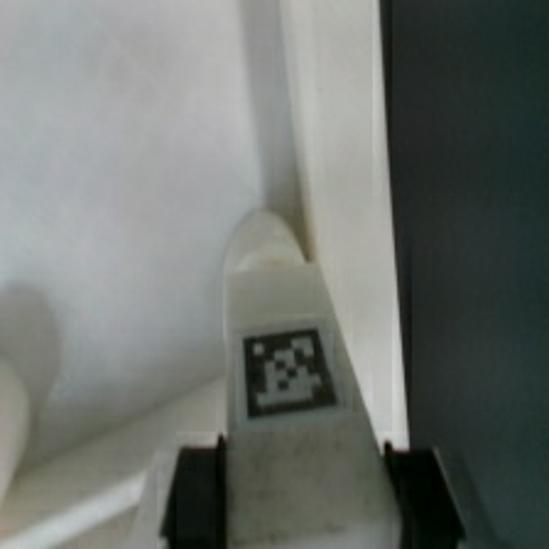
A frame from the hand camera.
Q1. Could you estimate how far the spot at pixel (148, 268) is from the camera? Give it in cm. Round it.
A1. Roughly 15 centimeters.

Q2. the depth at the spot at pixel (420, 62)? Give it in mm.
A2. It's roughly 152 millimeters from the lens.

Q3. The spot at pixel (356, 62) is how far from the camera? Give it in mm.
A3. Around 121 millimeters.

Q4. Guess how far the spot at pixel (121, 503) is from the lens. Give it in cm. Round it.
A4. About 14 centimeters.

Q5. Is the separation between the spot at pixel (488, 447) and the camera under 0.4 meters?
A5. Yes

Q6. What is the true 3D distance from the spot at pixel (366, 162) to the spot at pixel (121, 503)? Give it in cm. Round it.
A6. Best guess: 11 centimeters.

